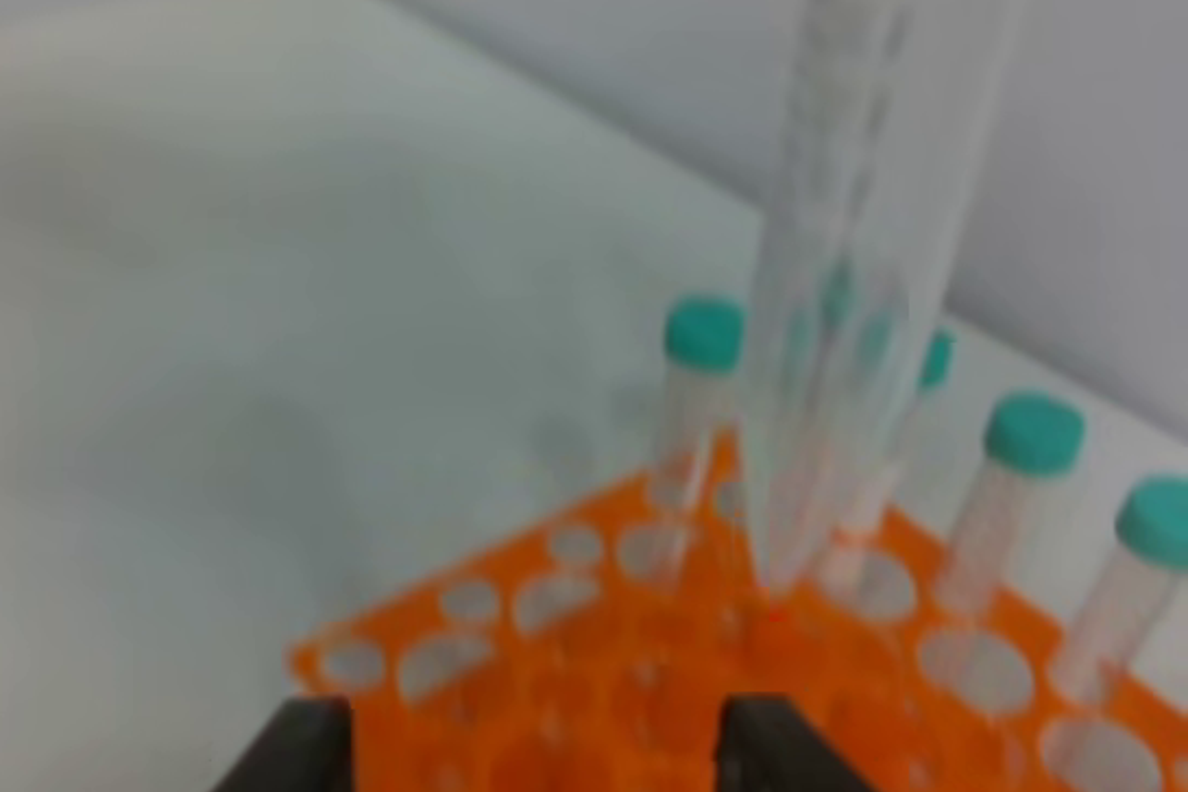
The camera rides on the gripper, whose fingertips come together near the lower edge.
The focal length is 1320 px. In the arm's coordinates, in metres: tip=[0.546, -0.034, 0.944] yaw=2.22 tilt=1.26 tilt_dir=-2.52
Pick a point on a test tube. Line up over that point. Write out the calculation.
Test tube: at (1036, 430)
Where the gripper would land: below the image
Gap right in the image ≈ 0.138 m
Gap up in the image ≈ 0.167 m
Image right, in the arm's axes = (cos(yaw), sin(yaw)) = (cos(2.22), sin(2.22)) = (-0.605, 0.797)
Image up, in the arm's axes = (-sin(yaw), cos(yaw)) = (-0.797, -0.605)
Move = gap right × image right + gap up × image up = 0.138 × (-0.605, 0.797) + 0.167 × (-0.797, -0.605) = (-0.217, 0.009) m
Target = tip + move = (0.546, -0.034) + (-0.217, 0.009) = (0.329, -0.025) m
Distance to move = √((-0.217)² + 0.009²) = 0.217 m
Already lined up (within 0.02 m)? 0.217 ≥ 0.02, so no
